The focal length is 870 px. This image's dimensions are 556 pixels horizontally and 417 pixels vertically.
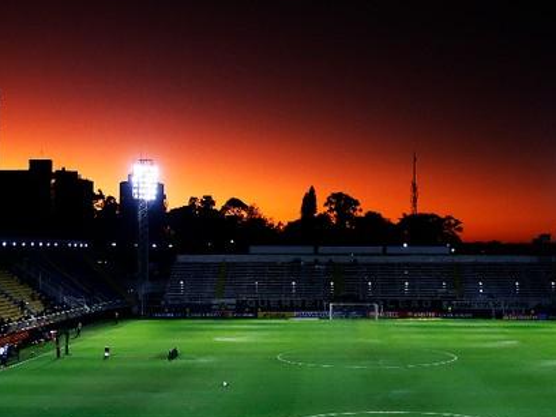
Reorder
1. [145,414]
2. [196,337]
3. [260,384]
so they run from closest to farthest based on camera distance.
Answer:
[145,414], [260,384], [196,337]

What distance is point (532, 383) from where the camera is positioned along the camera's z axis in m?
42.2

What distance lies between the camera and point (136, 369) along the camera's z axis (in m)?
47.9

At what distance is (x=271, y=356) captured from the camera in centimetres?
5376

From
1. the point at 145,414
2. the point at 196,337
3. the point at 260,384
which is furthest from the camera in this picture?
the point at 196,337

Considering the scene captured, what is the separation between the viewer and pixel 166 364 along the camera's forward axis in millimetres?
49936

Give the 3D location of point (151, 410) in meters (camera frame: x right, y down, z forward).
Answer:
(-5.06, 8.19, 36.04)

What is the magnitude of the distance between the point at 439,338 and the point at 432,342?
309 cm

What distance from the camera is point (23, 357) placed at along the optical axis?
5317cm

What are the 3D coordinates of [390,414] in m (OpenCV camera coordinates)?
(4.49, 8.19, 34.61)

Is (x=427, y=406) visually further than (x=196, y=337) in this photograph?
No

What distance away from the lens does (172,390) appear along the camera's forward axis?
40.9 meters

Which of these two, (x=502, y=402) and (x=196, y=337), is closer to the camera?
(x=502, y=402)

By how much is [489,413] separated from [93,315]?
4817cm

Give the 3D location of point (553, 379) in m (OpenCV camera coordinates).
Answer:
(13.98, 8.66, 43.48)

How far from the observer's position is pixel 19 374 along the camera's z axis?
153ft

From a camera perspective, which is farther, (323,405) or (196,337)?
(196,337)

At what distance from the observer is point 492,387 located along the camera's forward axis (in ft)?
135

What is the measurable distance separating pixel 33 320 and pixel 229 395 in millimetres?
30743

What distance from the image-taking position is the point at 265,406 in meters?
36.8

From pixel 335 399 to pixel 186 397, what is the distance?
6641 millimetres

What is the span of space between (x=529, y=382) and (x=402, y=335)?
23.3m

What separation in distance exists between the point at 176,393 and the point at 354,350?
18614mm
